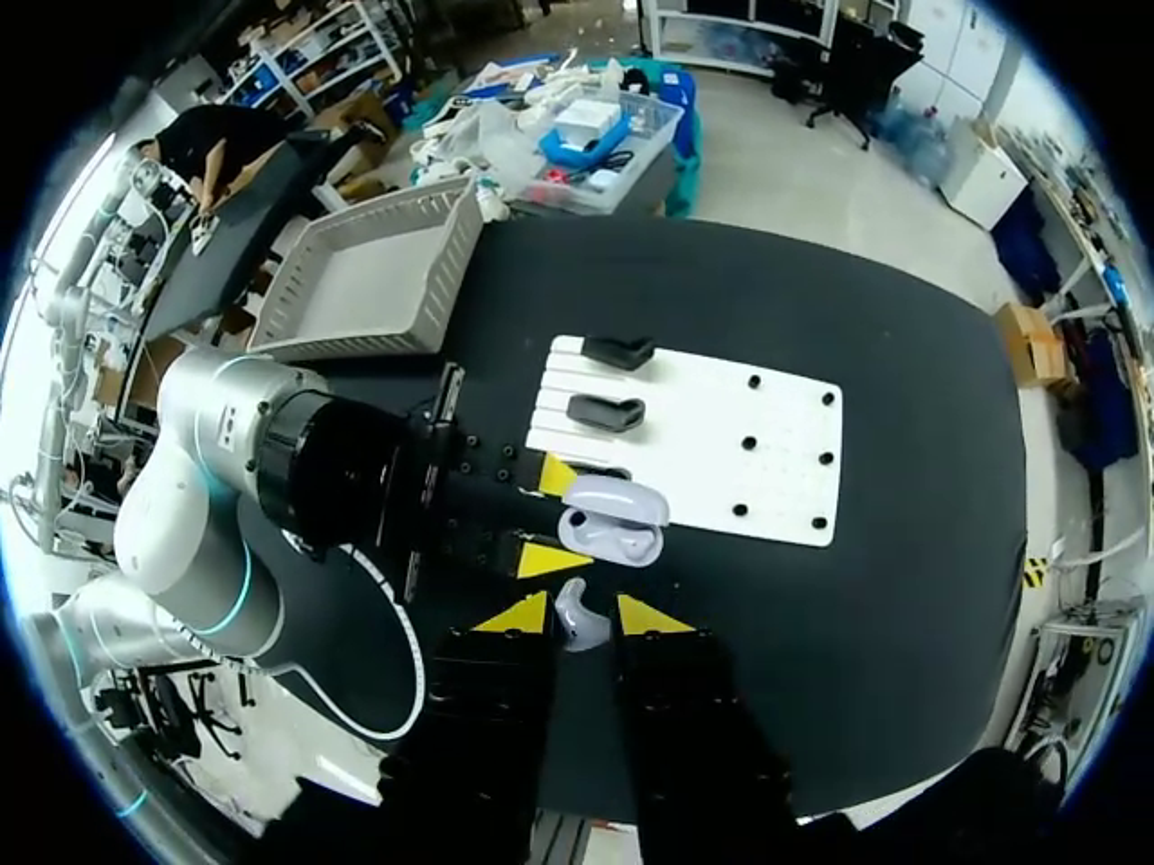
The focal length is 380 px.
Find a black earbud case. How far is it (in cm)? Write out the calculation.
Position in the image: (604, 411)
Endpoints: (566, 410), (643, 418)
Size in the image = √((643 - 566)² + (418 - 410)²) = 77 px
Physical size ≈ 6.7 cm
Depth = focal length × physical size / size in the image = 380 × 6.7 / 77 = 33.1 cm
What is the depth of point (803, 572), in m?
0.299
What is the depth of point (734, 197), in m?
1.304
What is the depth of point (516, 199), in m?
0.612
